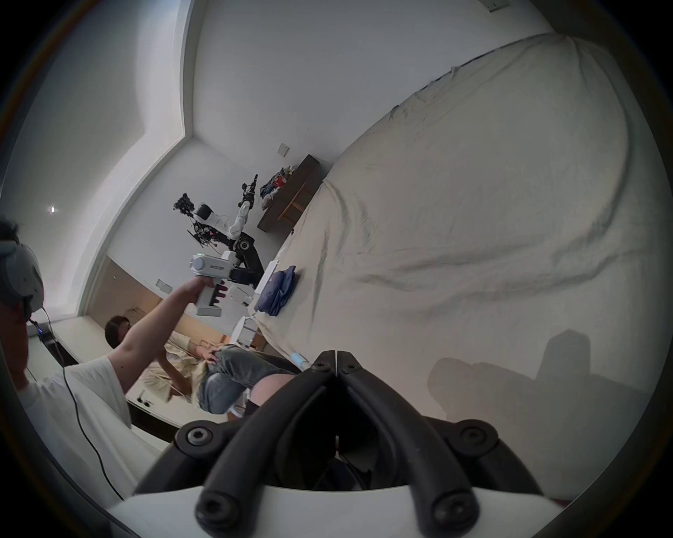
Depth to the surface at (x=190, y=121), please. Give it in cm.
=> ~158cm
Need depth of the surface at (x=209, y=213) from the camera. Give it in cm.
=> ~134cm
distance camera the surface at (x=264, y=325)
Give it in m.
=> ~0.67m
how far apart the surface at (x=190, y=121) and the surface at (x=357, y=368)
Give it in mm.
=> ~3045mm
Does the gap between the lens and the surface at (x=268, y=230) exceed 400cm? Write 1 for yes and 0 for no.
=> 0
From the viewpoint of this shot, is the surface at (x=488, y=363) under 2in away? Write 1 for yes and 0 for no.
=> 0
